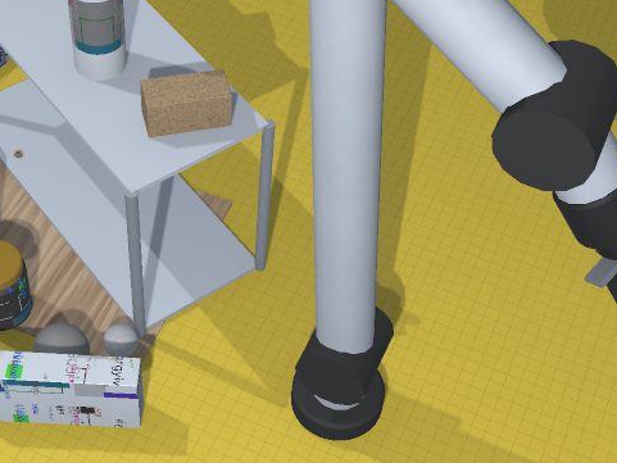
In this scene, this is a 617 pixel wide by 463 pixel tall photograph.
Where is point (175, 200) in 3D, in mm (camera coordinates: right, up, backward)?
(-178, 41, -1633)

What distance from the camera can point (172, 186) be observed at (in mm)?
1649

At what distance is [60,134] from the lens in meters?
1.70

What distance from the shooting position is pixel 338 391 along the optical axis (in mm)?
1359

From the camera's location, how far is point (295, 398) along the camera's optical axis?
142.5 centimetres

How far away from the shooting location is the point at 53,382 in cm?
134.8

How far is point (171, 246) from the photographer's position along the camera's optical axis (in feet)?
5.20

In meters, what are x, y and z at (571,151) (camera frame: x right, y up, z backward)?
(0.203, 0.061, -0.947)

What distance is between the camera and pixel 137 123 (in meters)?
1.36

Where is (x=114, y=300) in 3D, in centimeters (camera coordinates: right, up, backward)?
(-24.2, -8.6, -152.6)

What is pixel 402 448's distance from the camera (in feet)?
4.69

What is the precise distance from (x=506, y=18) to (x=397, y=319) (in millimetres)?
666

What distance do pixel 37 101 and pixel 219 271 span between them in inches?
15.54

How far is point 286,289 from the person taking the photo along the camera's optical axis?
1.56 metres
